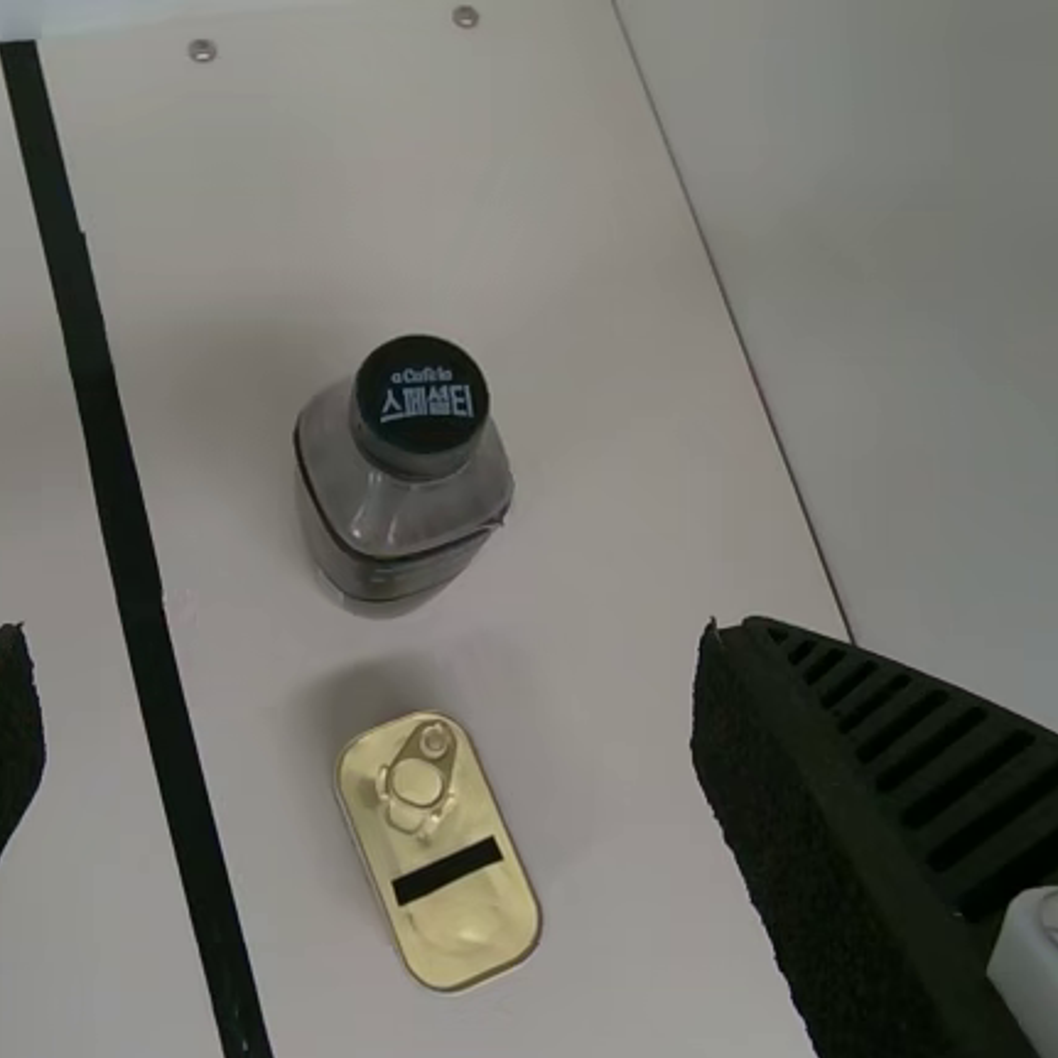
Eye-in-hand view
<question>In the real world, how long is the tin? [cm] Return JSON.</question>
<answer>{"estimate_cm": 10.0}</answer>
<question>I need the width of the tin. [cm] Return JSON.</question>
<answer>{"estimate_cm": 5.5}</answer>
<question>In this picture, how far from the camera is the tin? [cm] Return JSON.</question>
<answer>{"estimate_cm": 36.2}</answer>
